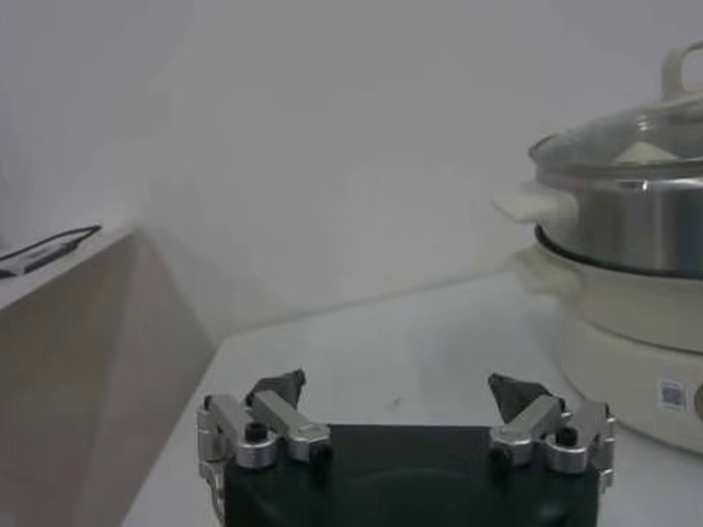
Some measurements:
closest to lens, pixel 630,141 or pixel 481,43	Pixel 630,141
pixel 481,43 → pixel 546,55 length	8.9 centimetres
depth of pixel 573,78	62.1 centimetres
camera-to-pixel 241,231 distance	69.8 centimetres
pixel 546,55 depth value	61.3 centimetres
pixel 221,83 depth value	63.4 centimetres
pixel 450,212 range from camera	68.4 centimetres
